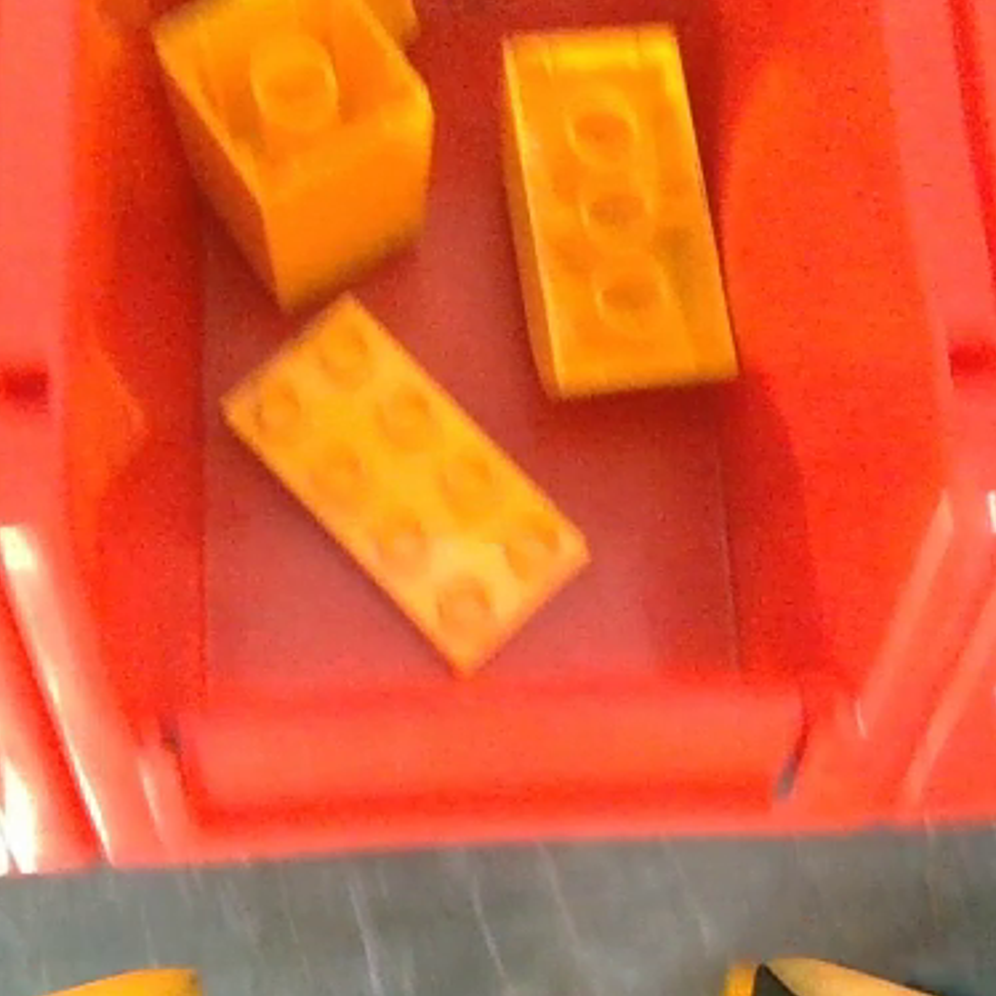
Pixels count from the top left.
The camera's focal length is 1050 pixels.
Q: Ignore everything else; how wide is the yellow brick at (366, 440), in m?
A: 0.032 metres wide.
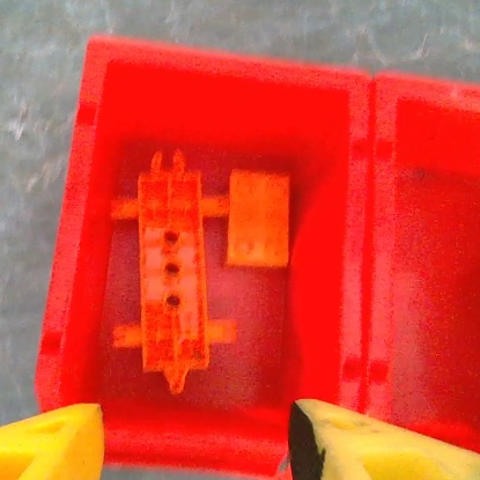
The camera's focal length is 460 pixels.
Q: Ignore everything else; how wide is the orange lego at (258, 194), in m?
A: 0.031 metres wide.
